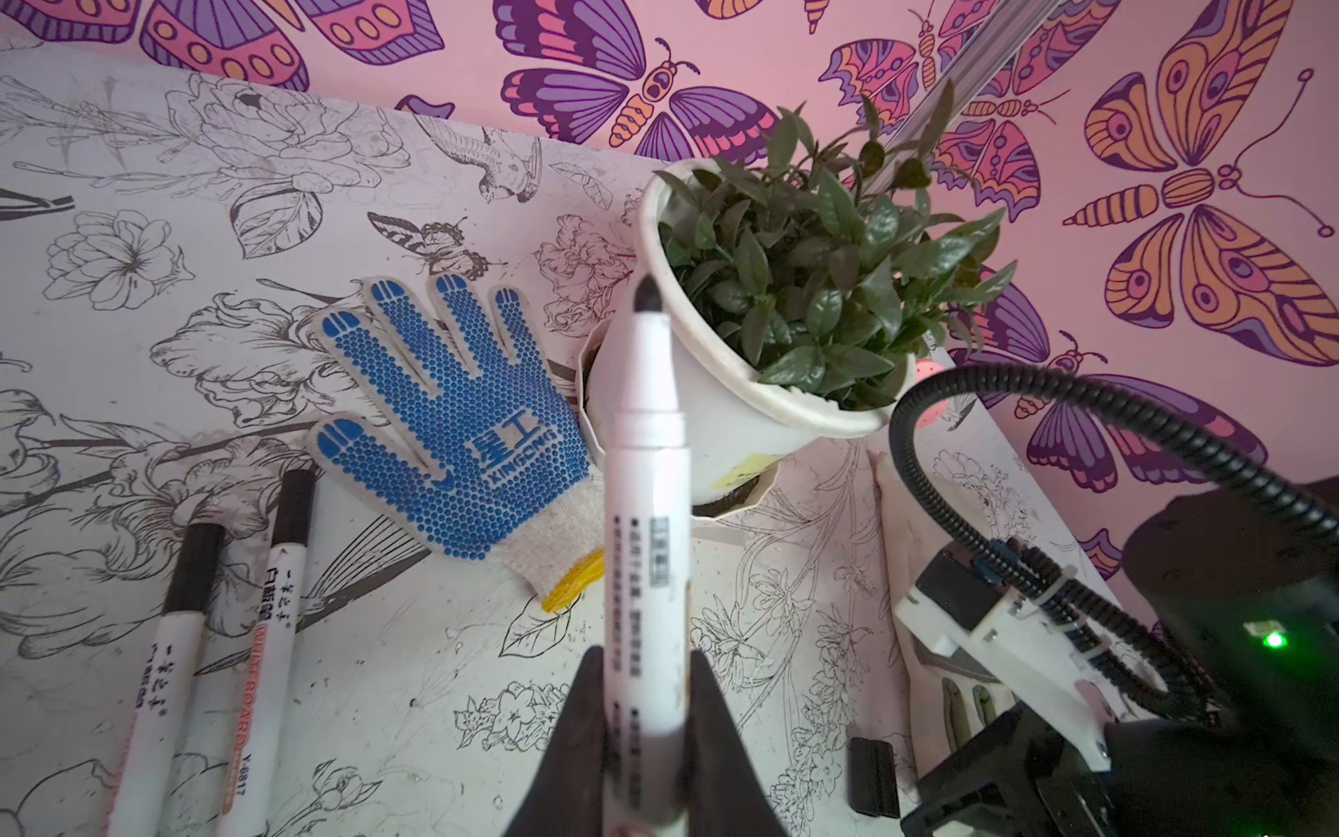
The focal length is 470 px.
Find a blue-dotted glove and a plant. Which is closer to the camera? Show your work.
Blue-dotted glove: at (495, 489), depth: about 26.6 cm
Plant: at (816, 274), depth: about 19.1 cm
Depths: 19.1 < 26.6
Closer: plant
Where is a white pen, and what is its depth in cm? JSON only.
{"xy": [286, 597], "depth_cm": 20.0}
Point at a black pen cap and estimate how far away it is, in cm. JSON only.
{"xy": [202, 545], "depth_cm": 19.9}
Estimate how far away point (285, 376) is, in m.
0.255
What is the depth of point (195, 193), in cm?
28.4
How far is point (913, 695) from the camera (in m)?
0.319
